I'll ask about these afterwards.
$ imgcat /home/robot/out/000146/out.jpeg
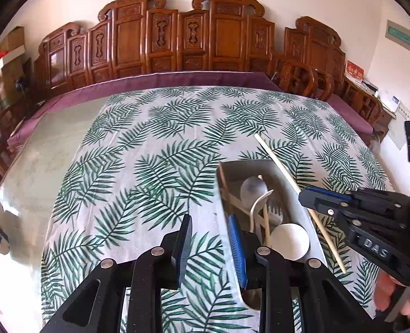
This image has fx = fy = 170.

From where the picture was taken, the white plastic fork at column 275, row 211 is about 24 centimetres away.
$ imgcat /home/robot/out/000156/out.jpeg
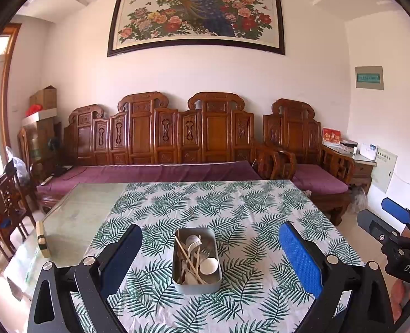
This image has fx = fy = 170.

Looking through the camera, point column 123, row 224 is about 59 centimetres away.
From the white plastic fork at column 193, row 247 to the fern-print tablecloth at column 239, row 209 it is 30 centimetres.
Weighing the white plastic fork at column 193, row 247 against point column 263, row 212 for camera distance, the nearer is the white plastic fork at column 193, row 247.
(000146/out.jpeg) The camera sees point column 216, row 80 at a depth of 92 centimetres.
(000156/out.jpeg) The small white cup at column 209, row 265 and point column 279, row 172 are 81 centimetres apart.
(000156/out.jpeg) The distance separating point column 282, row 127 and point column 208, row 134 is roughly 73 centimetres.
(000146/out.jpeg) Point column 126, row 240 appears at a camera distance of 22 centimetres.
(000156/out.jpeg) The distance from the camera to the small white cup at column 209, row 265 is 41 centimetres.
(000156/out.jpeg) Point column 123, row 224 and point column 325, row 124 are 210 centimetres apart.
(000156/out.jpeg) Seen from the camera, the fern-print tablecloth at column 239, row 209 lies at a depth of 69 centimetres.
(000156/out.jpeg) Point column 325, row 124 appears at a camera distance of 156 centimetres.
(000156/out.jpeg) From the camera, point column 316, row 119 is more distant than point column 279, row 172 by 53 centimetres.
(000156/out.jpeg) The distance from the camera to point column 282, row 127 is 153 centimetres.
